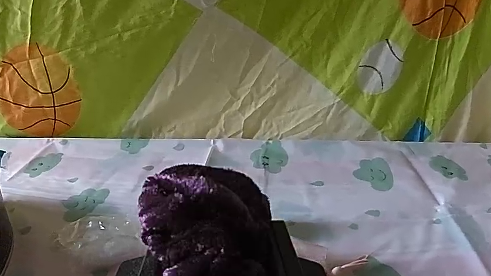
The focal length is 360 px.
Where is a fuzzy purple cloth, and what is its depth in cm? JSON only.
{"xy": [205, 219], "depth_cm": 9.3}
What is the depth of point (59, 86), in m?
0.452
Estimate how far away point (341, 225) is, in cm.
28.7
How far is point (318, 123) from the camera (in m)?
0.453
